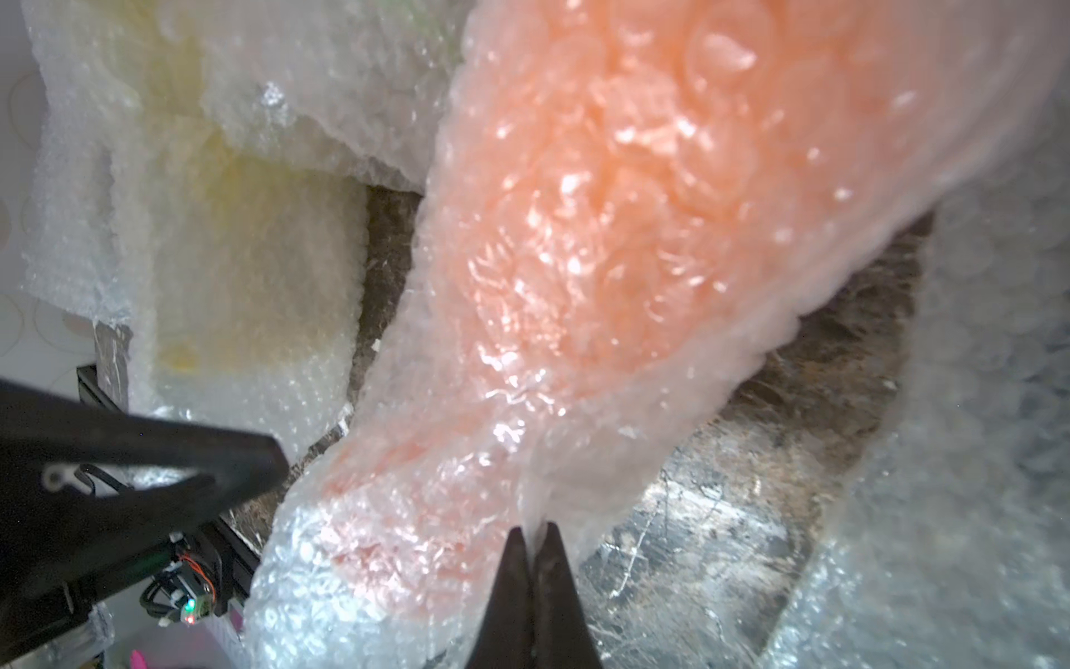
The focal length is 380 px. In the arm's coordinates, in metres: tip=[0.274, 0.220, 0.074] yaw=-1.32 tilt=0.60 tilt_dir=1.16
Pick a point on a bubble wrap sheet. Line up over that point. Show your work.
Bubble wrap sheet: pixel (685, 156)
Where the gripper would land: (612, 450)
Offset right in the picture ≈ 0.034 m
Offset up in the picture ≈ 0.079 m
Picture right, in the arm's axes = (cos(yaw), sin(yaw)) = (cos(-1.32), sin(-1.32)) = (0.248, -0.969)
Picture up, in the arm's axes = (-sin(yaw), cos(yaw)) = (0.969, 0.248)
Move = offset right * picture right + offset up * picture up = 0.034 * (0.248, -0.969) + 0.079 * (0.969, 0.248) = (0.085, -0.013) m
Target = tip + move = (0.274, 0.220) + (0.085, -0.013) = (0.359, 0.207) m
Length of the move = sqrt(0.085^2 + (-0.013)^2) = 0.086 m
Lined up before moving (within 0.02 m)? 0.086 >= 0.02, so no
